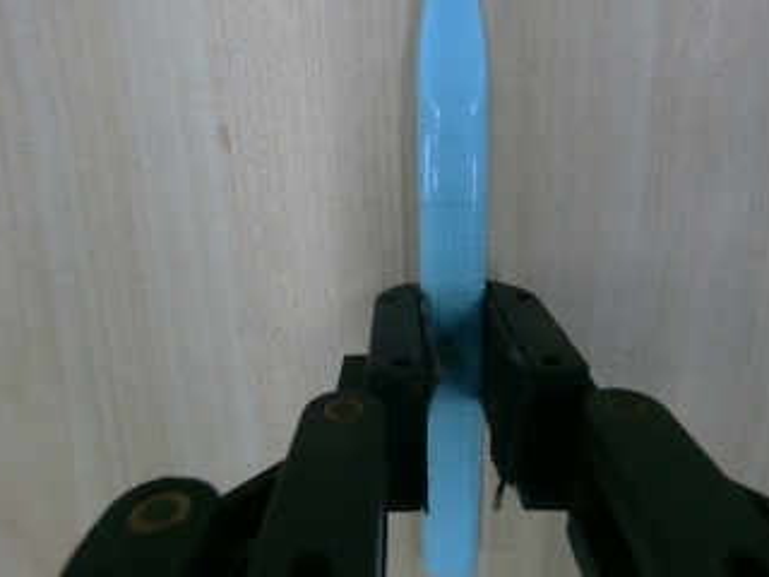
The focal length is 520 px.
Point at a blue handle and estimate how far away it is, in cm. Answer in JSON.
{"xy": [450, 241], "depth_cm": 8.4}
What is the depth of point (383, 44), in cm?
9.5
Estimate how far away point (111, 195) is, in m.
0.103
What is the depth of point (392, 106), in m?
0.098
